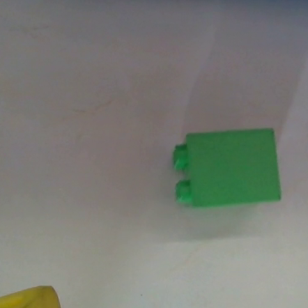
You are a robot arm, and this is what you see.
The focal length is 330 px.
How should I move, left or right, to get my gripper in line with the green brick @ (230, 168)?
right
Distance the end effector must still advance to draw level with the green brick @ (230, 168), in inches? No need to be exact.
2 in
